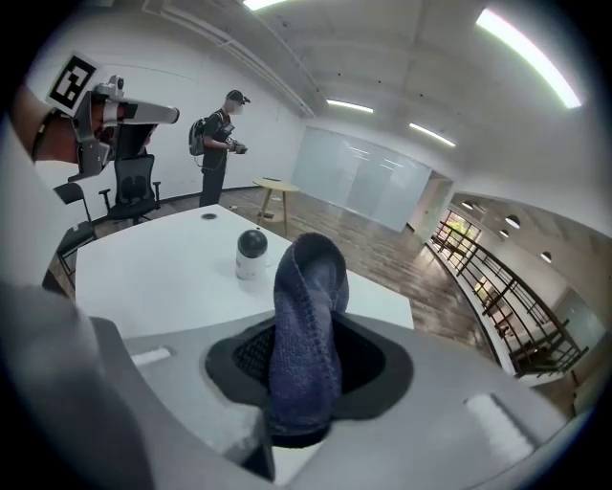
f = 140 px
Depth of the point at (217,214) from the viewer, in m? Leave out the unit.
0.524

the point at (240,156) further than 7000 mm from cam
No.

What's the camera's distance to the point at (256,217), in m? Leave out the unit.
2.245

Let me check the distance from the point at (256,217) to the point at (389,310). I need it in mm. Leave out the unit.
2258

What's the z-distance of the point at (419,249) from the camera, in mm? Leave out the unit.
3326

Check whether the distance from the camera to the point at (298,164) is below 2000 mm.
No.

